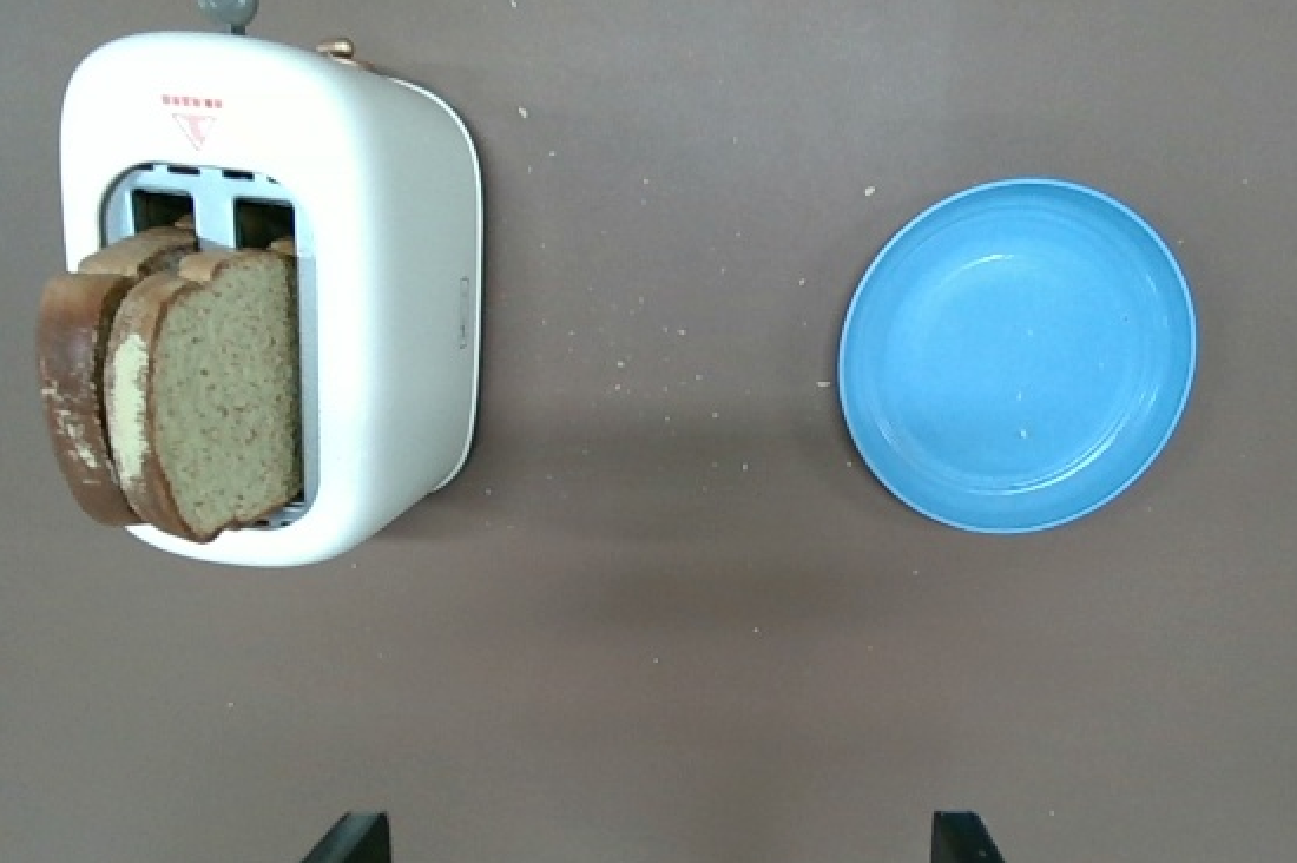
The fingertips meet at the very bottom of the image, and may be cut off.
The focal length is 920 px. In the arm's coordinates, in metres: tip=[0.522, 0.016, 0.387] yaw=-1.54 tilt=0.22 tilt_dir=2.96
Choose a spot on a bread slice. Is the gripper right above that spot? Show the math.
Bread slice: pixel (203, 357)
Spot straight below the gripper: (733, 394)
Gap right in the image ≈ -0.188 m
Gap up in the image ≈ 0.058 m
Image right, in the arm's axes = (cos(yaw), sin(yaw)) = (cos(-1.54), sin(-1.54)) = (0.031, -1.000)
Image up, in the arm's axes = (-sin(yaw), cos(yaw)) = (1.000, 0.031)
Move = gap right × image right + gap up × image up = -0.188 × (0.031, -1.000) + 0.058 × (1.000, 0.031) = (0.052, 0.190) m
New position = tip + move = (0.522, 0.016) + (0.052, 0.190) = (0.574, 0.206) m
Length of the move = √(0.052² + 0.190²) = 0.197 m
Lined up (within 0.02 m)? 0.197 ≥ 0.02, so no
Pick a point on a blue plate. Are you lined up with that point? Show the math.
Blue plate: pixel (1022, 328)
Spot straight below the gripper: (733, 394)
Gap right in the image ≈ 0.164 m
Gap up in the image ≈ 0.036 m
Image right, in the arm's axes = (cos(yaw), sin(yaw)) = (cos(-1.54), sin(-1.54)) = (0.031, -1.000)
Image up, in the arm's axes = (-sin(yaw), cos(yaw)) = (1.000, 0.031)
Move = gap right × image right + gap up × image up = 0.164 × (0.031, -1.000) + 0.036 × (1.000, 0.031) = (0.041, -0.163) m
New position = tip + move = (0.522, 0.016) + (0.041, -0.163) = (0.563, -0.147) m
Length of the move = √(0.041² + (-0.163)²) = 0.168 m
Lined up (within 0.02 m)? 0.168 ≥ 0.02, so no
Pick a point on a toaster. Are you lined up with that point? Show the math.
Toaster: pixel (267, 140)
Spot straight below the gripper: (733, 394)
Gap right in the image ≈ -0.175 m
Gap up in the image ≈ 0.135 m
Image right, in the arm's axes = (cos(yaw), sin(yaw)) = (cos(-1.54), sin(-1.54)) = (0.031, -1.000)
Image up, in the arm's axes = (-sin(yaw), cos(yaw)) = (1.000, 0.031)
Move = gap right × image right + gap up × image up = -0.175 × (0.031, -1.000) + 0.135 × (1.000, 0.031) = (0.130, 0.179) m
New position = tip + move = (0.522, 0.016) + (0.130, 0.179) = (0.652, 0.195) m
Length of the move = √(0.130² + 0.179²) = 0.221 m
Lined up (within 0.02 m)? 0.221 ≥ 0.02, so no
